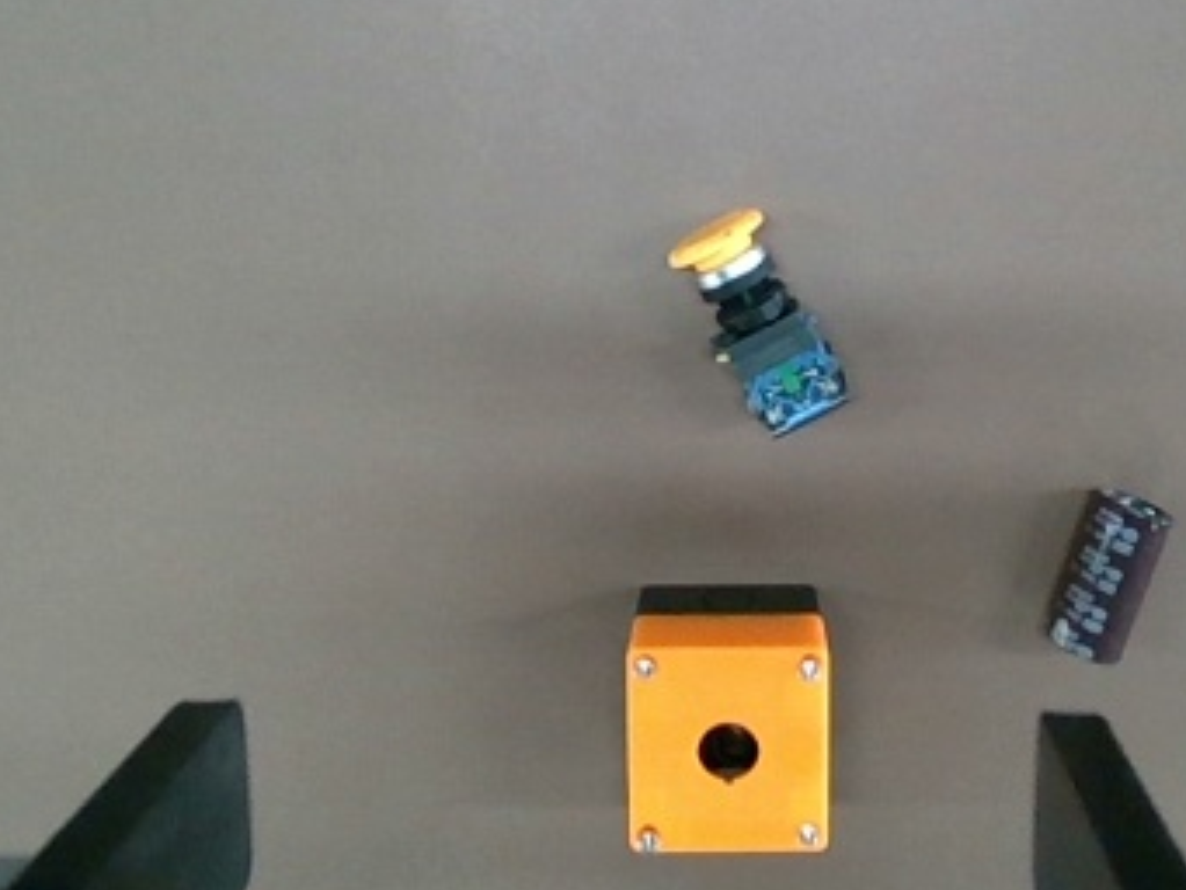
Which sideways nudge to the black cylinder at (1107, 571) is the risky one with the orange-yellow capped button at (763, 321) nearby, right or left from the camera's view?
Left.
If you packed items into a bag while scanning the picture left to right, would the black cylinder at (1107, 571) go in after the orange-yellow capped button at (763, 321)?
Yes.
